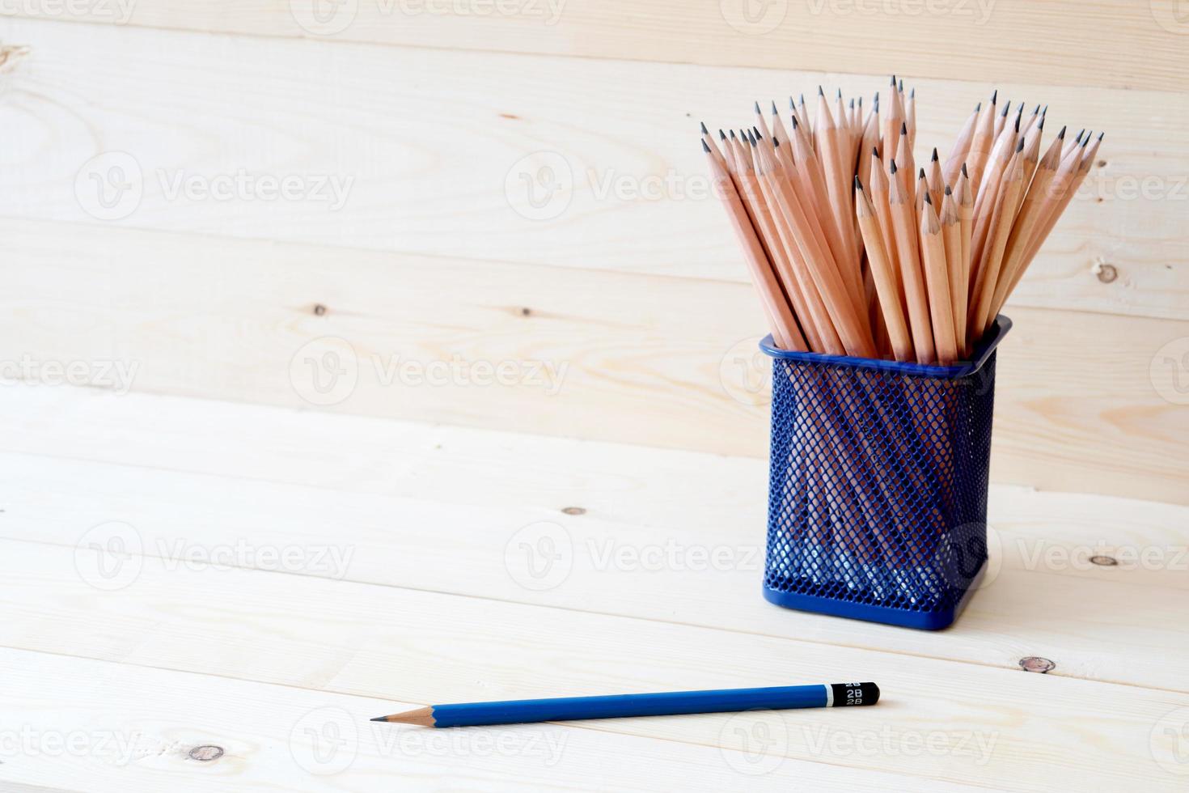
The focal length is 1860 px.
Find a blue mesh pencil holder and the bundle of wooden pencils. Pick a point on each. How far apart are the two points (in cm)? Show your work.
Blue mesh pencil holder: pixel (879, 484), depth: about 72.2 cm
Bundle of wooden pencils: pixel (890, 222), depth: about 68.7 cm
Difference in the image plane: about 9.8 cm
Depth difference = 72.2 - 68.7 = 3.5 cm
Straight-line distance = sqrt(difference in the image plane^2 + depth difference^2) = sqrt(9.8^2 + 3.5^2) = 10.4 cm
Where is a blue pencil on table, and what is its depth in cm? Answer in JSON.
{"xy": [640, 704], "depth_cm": 66.9}
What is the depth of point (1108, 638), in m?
0.73
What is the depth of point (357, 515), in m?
0.84
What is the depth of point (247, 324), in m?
0.98
